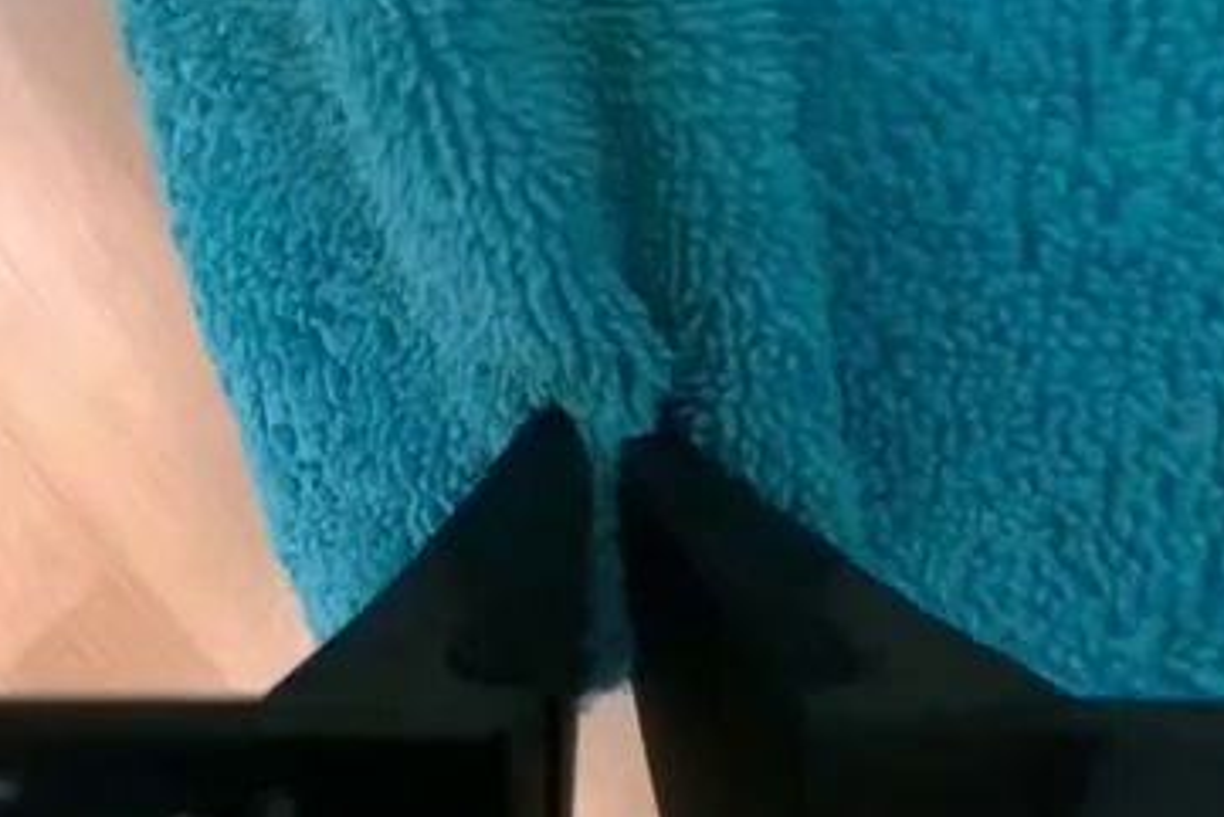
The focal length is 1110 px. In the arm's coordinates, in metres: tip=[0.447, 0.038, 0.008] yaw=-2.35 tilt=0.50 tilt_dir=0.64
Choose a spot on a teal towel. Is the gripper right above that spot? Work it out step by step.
Teal towel: at (893, 59)
Going straight down, the gripper lands at: (670, 420)
Gap right in the image ≈ 0.019 m
Gap up in the image ≈ 0.040 m
Image right, in the arm's axes = (cos(yaw), sin(yaw)) = (cos(-2.35), sin(-2.35)) = (-0.703, -0.711)
Image up, in the arm's axes = (-sin(yaw), cos(yaw)) = (0.711, -0.703)
Move = gap right · image right + gap up · image up = 0.019 · (-0.703, -0.711) + 0.040 · (0.711, -0.703) = (0.015, -0.042) m
Target = tip + move = (0.447, 0.038) + (0.015, -0.042) = (0.462, -0.004) m
Length of the move = √(0.015² + (-0.042)²) = 0.045 m
Lined up (within 0.02 m)? 0.045 ≥ 0.02, so no
